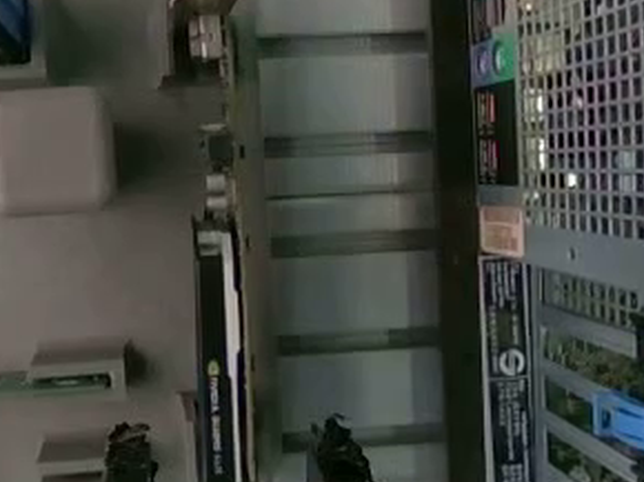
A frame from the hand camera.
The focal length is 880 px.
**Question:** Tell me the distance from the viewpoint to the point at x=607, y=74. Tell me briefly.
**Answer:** Close to 25.1 cm.

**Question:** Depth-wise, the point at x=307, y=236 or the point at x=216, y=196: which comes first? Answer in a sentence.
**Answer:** The point at x=216, y=196 is closer to the camera.

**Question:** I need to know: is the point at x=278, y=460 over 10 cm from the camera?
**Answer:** yes

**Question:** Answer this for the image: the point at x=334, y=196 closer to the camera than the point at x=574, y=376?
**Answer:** no

